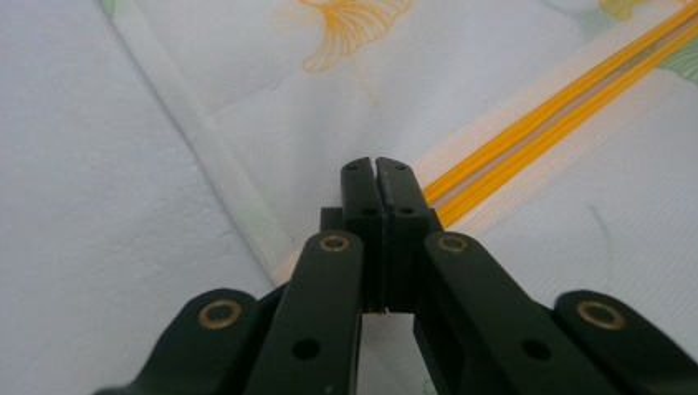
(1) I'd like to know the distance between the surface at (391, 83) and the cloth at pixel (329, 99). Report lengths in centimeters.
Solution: 2.3 cm
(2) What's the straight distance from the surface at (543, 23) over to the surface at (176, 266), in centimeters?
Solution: 15.8 cm
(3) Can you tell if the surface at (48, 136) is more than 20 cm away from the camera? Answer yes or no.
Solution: no
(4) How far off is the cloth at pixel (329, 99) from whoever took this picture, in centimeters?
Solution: 12.5 cm
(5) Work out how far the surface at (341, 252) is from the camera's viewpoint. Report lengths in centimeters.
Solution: 7.2 cm
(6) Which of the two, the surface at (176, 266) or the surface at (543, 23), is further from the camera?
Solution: the surface at (543, 23)
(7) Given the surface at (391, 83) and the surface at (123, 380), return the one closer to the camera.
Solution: the surface at (123, 380)
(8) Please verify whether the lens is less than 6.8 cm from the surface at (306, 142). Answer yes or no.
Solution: no
